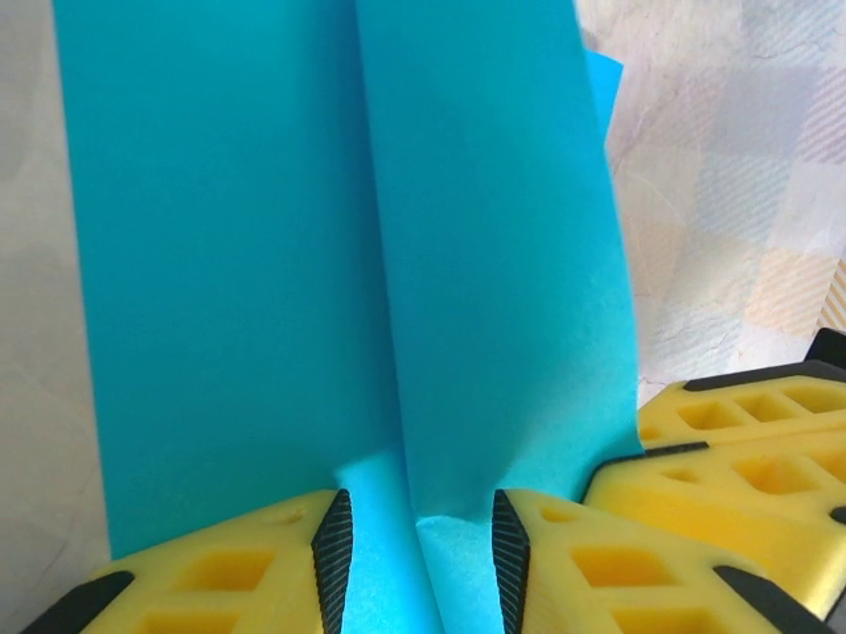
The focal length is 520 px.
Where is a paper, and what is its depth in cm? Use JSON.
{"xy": [251, 357], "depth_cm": 7.1}
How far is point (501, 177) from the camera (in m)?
0.079
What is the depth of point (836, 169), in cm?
31.5
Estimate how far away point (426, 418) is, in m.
0.090
